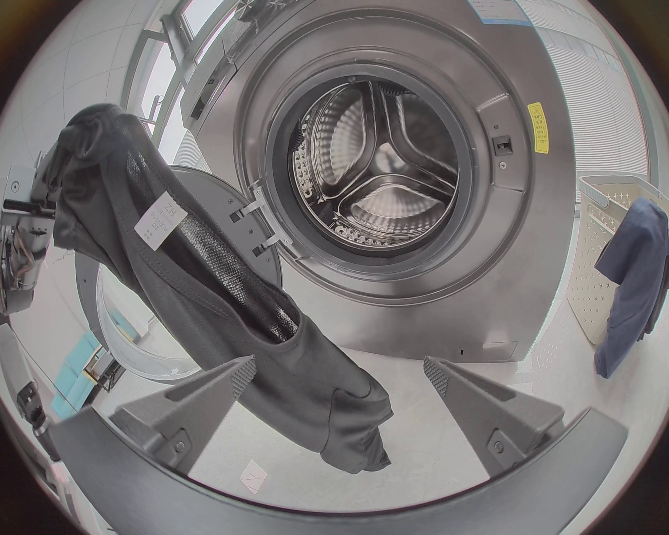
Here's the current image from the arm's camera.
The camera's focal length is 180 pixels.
- Depth of the spot at (304, 278) from the viewer? Reply in plain English.
- The depth is 41.4 centimeters.
- Find the drum. Give the pixel, then the depth in centimetres.
- (380, 166), 45.3 centimeters
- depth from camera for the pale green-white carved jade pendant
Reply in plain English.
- I don't see any pale green-white carved jade pendant in this image.
